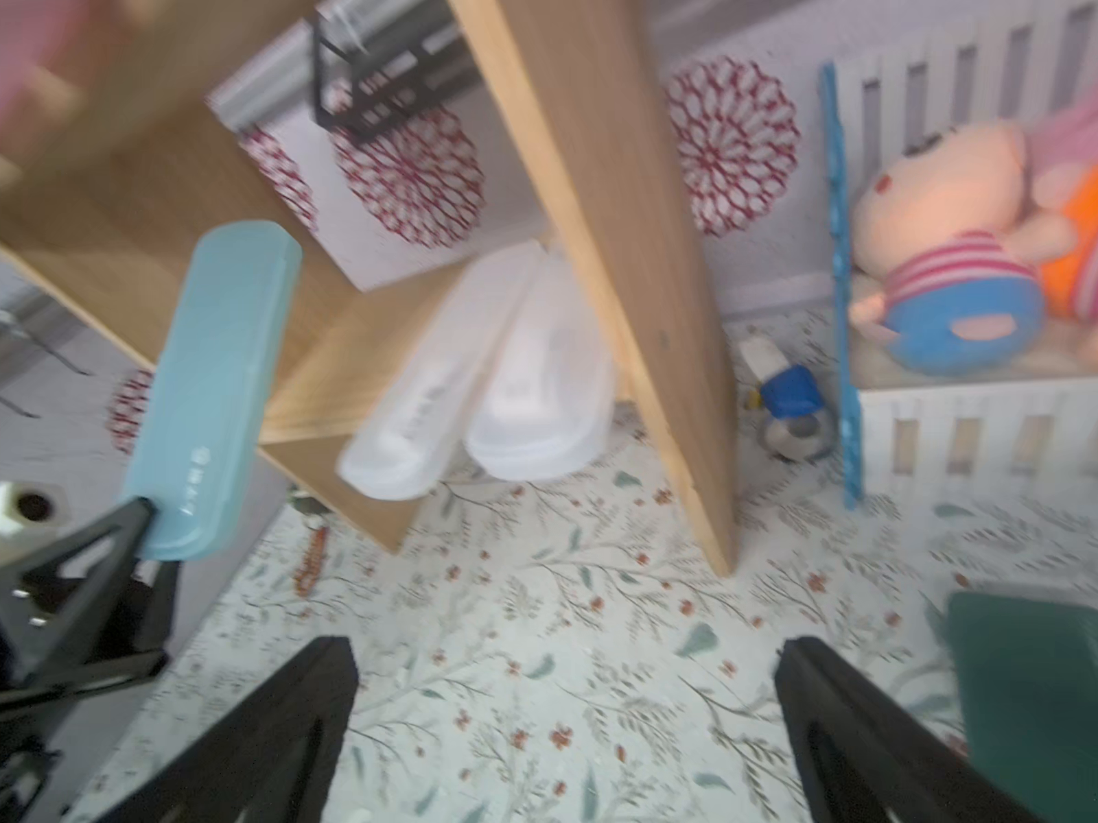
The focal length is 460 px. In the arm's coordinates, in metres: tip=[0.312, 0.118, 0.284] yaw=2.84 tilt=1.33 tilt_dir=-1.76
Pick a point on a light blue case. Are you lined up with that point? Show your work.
Light blue case: at (194, 452)
Going straight down, the gripper lands: below the image
Offset right in the image ≈ -0.263 m
Offset up in the image ≈ 0.157 m
Image right, in the arm's axes = (cos(yaw), sin(yaw)) = (cos(2.84), sin(2.84)) = (-0.955, 0.297)
Image up, in the arm's axes = (-sin(yaw), cos(yaw)) = (-0.297, -0.955)
Move = offset right × image right + offset up × image up = -0.263 × (-0.955, 0.297) + 0.157 × (-0.297, -0.955) = (0.205, -0.228) m
Target = tip + move = (0.312, 0.118) + (0.205, -0.228) = (0.517, -0.110) m
Length of the move = √(0.205² + (-0.228)²) = 0.307 m
Lined up (within 0.02 m)? 0.307 ≥ 0.02, so no
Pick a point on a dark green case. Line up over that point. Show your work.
Dark green case: at (1054, 718)
Going straight down, the gripper lands: below the image
Offset right in the image ≈ 0.157 m
Offset up in the image ≈ 0.041 m
Image right, in the arm's axes = (cos(yaw), sin(yaw)) = (cos(2.84), sin(2.84)) = (-0.955, 0.297)
Image up, in the arm's axes = (-sin(yaw), cos(yaw)) = (-0.297, -0.955)
Move = offset right × image right + offset up × image up = 0.157 × (-0.955, 0.297) + 0.041 × (-0.297, -0.955) = (-0.162, 0.007) m
Target = tip + move = (0.312, 0.118) + (-0.162, 0.007) = (0.150, 0.125) m
Length of the move = √((-0.162)² + 0.007²) = 0.162 m
Lined up before the move (within 0.02 m)? 0.162 ≥ 0.02, so no
